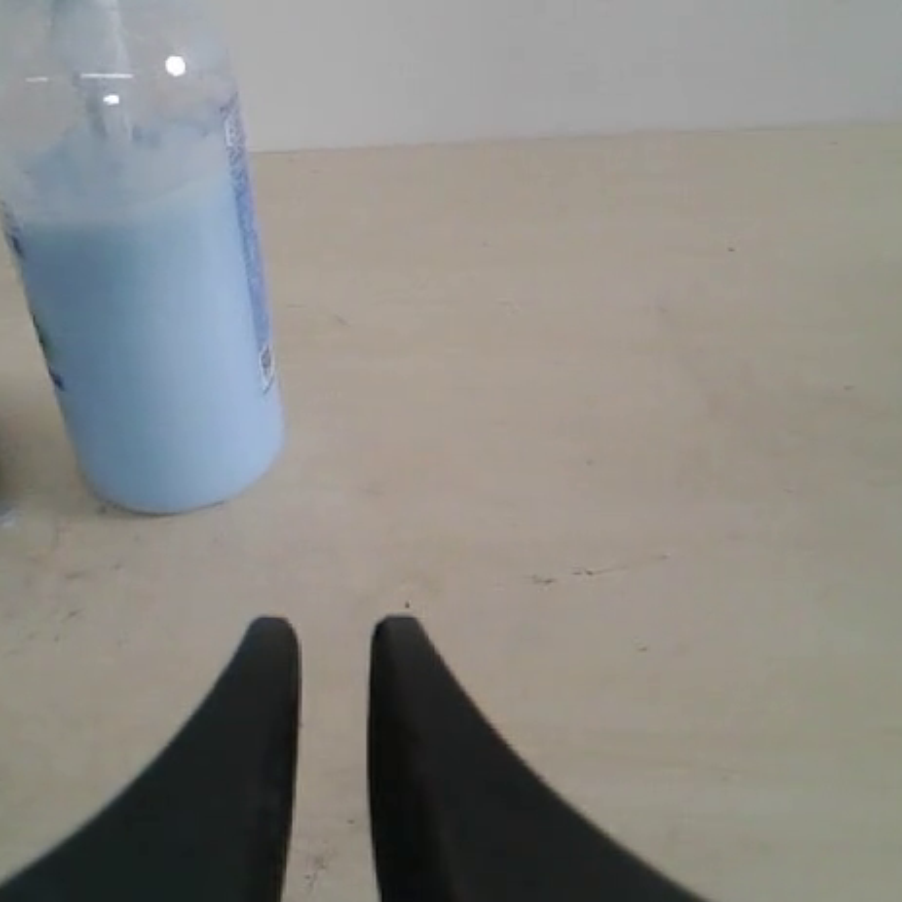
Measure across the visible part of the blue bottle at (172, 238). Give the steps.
True size ≈ 8.2 cm
Opposite edges: (18, 268), (256, 223)
Size in the image = √((256 - 18)² + (268 - 223)²) = 242 px
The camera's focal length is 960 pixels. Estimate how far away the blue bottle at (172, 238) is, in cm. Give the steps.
Depth = focal length · true size / size in the image = 960 · 8.2 / 242 = 32.5 cm
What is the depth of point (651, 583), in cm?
33.7
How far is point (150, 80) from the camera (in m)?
0.295
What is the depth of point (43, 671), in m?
0.329
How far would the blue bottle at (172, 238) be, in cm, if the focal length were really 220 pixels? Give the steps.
Depth = focal length · true size / size in the image = 220 · 8.2 / 242 = 7.5 cm
